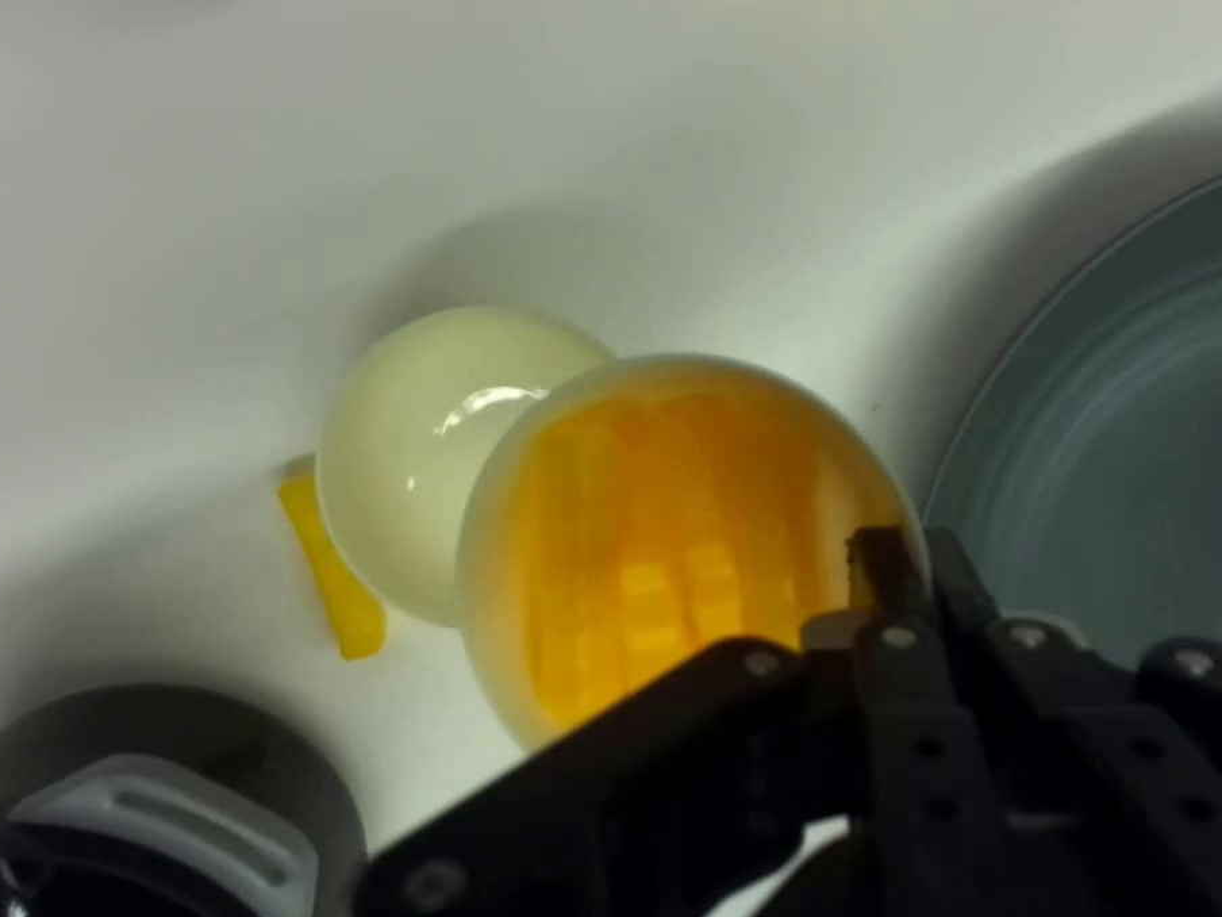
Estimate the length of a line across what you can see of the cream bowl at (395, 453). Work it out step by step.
Actual span ≈ 7.5 cm
Edge pixels: (358, 577), (510, 310)
Apparent span = √((510 - 358)² + (577 - 310)²) = 307 px
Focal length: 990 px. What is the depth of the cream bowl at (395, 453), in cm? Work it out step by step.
Depth = focal length × actual span / apparent span = 990 × 7.5 / 307 = 24.2 cm
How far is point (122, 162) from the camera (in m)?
0.240
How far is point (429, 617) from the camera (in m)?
0.246
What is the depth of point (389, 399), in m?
0.237
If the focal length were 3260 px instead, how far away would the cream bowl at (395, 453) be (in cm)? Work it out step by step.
Depth = focal length × actual span / apparent span = 3260 × 7.5 / 307 = 79.6 cm
